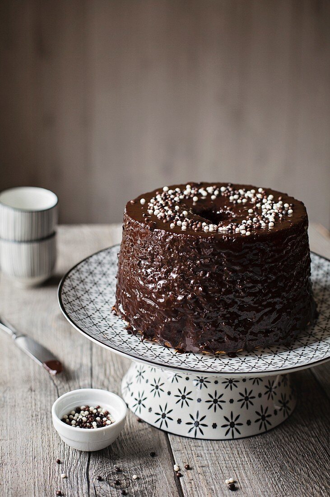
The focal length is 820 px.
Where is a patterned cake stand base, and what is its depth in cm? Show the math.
Pixel: (208, 402)
Endpoints: (123, 395), (293, 410)
Apparent size = √((293 - 123)² + (410 - 395)²) = 171 px
Real size ≈ 18.1 cm
Depth = focal length × real size / apparent size = 820 × 18.1 / 171 = 86.8 cm
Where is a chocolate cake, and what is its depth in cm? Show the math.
Pixel: (215, 268)
Endpoints: (118, 262), (309, 272)
Apparent size = √((309 - 118)² + (272 - 262)²) = 191 px
Real size ≈ 19.7 cm
Depth = focal length × real size / apparent size = 820 × 19.7 / 191 = 84.6 cm
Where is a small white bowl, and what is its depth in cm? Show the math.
Pixel: (85, 433)
Endpoints: (53, 420), (125, 417)
Apparent size = √((125 - 53)² + (420 - 417)²) = 72 px
Real size ≈ 7.4 cm
Depth = focal length × real size / apparent size = 820 × 7.4 / 72 = 84.3 cm
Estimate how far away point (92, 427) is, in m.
0.833
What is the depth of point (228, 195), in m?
0.944
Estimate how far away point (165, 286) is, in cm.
84.1
